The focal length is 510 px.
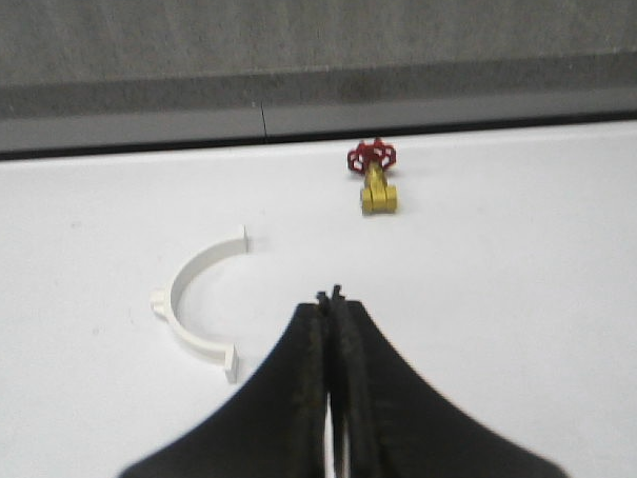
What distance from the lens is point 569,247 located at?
45.6cm

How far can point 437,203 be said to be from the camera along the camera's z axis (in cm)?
50.7

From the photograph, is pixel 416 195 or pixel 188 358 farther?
pixel 416 195

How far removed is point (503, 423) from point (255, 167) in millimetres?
350

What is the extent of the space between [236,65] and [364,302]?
0.938 ft

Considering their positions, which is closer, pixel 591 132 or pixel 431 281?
pixel 431 281

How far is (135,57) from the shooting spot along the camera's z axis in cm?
55.8

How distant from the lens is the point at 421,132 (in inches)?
23.38

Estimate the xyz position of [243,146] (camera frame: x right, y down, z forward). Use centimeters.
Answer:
(-8.7, -10.7, 59.5)

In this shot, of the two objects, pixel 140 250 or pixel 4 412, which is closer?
pixel 4 412

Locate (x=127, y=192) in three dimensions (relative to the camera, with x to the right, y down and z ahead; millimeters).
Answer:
(-200, -49, 546)

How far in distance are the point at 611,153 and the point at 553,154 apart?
2.36 inches

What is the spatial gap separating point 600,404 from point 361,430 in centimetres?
34.8

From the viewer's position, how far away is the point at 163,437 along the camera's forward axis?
14.20 inches

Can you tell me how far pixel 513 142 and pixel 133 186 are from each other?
1.368 feet

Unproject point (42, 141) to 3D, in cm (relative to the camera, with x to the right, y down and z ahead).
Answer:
(-31.0, -11.0, 58.6)

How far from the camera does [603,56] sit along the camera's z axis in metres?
0.519

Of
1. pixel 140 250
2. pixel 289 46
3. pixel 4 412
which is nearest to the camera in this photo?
pixel 4 412

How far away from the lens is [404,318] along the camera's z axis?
16.38 inches

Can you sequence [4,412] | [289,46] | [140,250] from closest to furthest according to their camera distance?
[4,412] → [140,250] → [289,46]

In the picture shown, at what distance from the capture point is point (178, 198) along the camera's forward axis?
1.756 ft

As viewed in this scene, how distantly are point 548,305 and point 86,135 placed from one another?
1.647 ft

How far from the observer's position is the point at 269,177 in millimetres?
551
